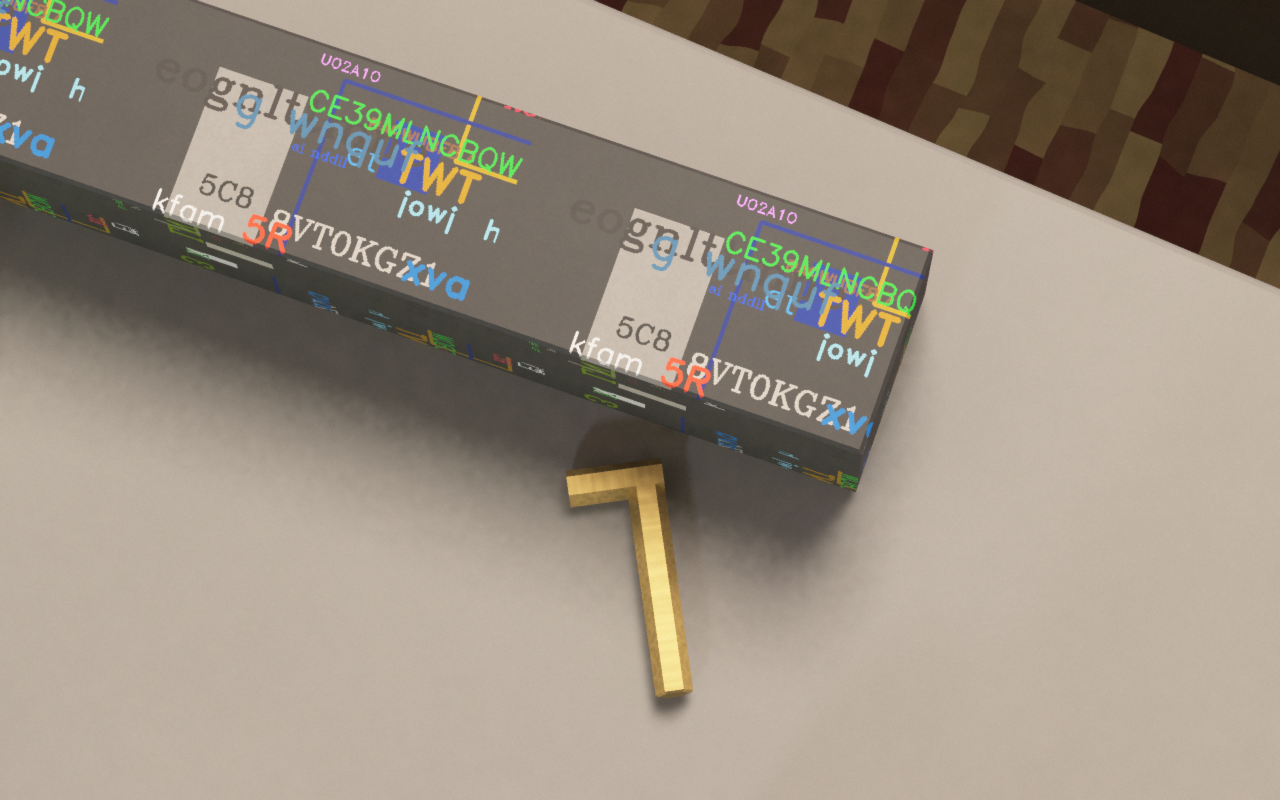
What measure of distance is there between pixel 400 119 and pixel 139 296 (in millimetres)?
73

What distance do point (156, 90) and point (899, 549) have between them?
174 mm

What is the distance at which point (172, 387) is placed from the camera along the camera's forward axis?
1.033 meters

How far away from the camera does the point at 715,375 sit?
3.253 ft

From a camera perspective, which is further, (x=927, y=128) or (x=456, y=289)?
(x=927, y=128)

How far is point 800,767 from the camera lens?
40.01 inches

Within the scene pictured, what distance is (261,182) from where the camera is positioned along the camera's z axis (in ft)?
3.282

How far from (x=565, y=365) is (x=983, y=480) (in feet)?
0.294

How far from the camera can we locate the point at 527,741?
3.340 feet

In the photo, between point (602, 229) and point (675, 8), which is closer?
point (602, 229)

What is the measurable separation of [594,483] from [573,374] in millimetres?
25

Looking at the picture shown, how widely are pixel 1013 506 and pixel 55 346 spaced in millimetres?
196

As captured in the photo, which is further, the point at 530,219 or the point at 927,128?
the point at 927,128

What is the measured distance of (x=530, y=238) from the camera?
997mm

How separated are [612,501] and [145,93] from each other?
123mm

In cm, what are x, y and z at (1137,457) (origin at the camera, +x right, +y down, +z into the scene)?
(10.0, 1.2, 102.8)

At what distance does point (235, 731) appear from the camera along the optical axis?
101.9 centimetres

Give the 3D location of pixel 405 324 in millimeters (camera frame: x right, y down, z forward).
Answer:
(-47, -15, 1021)

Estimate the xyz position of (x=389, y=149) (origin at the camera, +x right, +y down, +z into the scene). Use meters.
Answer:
(-0.049, -0.049, 1.001)

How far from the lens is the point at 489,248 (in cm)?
99.7

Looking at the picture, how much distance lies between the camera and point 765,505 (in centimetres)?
102.7
